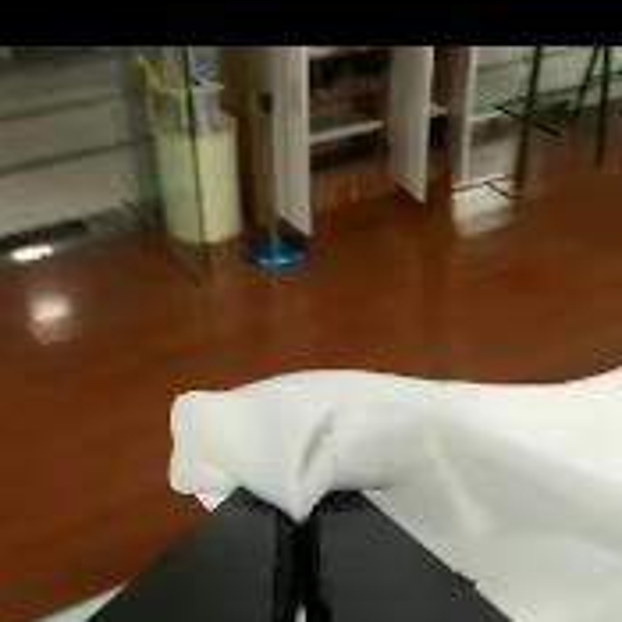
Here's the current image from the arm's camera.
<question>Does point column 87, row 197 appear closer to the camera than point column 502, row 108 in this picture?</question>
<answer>Yes</answer>
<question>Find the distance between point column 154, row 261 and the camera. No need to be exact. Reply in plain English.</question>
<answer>Along the camera's viewing axis, point column 154, row 261 is 8 ft out.</answer>
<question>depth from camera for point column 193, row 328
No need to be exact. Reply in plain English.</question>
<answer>The distance from the camera to point column 193, row 328 is 7 ft.</answer>
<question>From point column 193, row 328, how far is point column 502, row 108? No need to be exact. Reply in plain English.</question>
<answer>The vector from point column 193, row 328 to point column 502, row 108 has a length of 5 ft.</answer>
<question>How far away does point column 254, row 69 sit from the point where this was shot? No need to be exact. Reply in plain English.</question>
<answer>The camera's distance to point column 254, row 69 comes out to 8 ft.</answer>
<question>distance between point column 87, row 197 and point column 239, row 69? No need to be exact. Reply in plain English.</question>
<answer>Point column 239, row 69 lies at a distance from point column 87, row 197 of about 2 ft.</answer>
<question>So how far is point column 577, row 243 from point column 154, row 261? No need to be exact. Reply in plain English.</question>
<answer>The distance separating point column 577, row 243 and point column 154, row 261 is roughly 4 ft.</answer>
